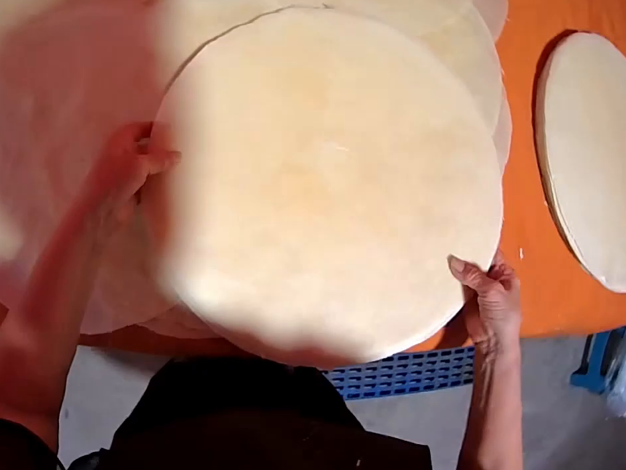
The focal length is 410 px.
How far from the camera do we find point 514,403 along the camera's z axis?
1.198 ft

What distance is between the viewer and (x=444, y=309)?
0.429 meters

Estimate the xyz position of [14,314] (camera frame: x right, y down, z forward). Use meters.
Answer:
(-0.233, 0.068, 0.255)

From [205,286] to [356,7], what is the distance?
14.49 inches

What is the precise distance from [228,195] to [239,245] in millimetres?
49

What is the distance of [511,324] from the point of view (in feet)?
1.230

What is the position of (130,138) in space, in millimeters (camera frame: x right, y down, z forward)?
(-165, -88, 339)

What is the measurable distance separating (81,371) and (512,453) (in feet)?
4.010

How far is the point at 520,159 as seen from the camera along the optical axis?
487 mm

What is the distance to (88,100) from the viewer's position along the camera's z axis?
373mm

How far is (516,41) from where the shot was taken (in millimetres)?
483

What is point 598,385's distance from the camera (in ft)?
4.579

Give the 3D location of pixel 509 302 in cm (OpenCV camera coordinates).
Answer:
(20.4, 6.9, 38.1)

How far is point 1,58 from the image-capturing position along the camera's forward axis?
345mm

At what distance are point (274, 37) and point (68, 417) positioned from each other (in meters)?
1.433

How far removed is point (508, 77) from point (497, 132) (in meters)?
0.093

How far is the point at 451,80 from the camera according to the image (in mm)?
454
